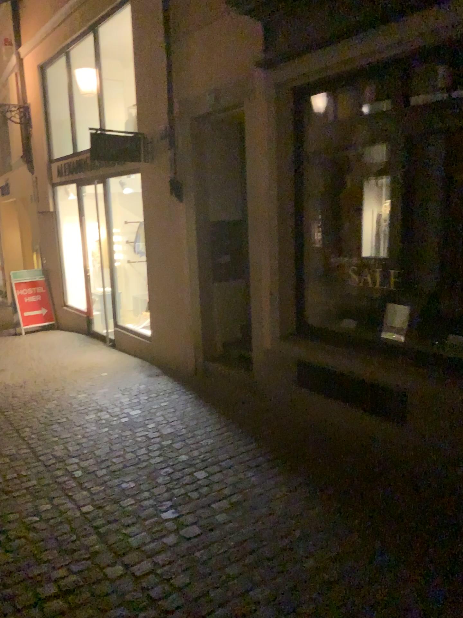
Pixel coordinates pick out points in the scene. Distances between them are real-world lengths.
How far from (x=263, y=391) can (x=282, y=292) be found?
3.35 ft

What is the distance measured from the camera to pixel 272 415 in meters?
4.39

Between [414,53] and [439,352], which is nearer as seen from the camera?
[414,53]

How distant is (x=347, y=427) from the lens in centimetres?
394

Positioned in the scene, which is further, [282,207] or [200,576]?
[282,207]

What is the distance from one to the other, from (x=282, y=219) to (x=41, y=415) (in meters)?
2.84

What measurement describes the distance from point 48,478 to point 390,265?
9.93 feet

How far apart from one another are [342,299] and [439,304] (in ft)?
2.87

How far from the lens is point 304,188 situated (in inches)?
180

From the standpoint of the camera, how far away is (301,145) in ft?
14.2

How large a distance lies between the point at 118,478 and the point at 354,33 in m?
3.36

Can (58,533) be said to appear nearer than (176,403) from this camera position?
Yes

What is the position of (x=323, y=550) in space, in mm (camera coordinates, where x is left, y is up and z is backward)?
(-452, -1211, -2506)

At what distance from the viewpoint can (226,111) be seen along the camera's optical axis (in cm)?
472

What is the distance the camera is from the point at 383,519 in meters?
2.71

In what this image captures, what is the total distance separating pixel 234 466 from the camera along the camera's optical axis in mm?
3510

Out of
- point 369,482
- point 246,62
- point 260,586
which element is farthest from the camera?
point 246,62

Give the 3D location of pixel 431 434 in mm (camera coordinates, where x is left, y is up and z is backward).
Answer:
(-1322, -869, -3373)

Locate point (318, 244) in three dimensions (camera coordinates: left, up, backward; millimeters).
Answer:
(-790, 525, -4617)

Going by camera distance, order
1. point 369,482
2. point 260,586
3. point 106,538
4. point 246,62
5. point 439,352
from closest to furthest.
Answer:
point 260,586, point 106,538, point 369,482, point 439,352, point 246,62

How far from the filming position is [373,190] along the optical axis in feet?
13.4

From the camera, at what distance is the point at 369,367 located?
12.2ft

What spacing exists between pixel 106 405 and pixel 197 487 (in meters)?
1.96
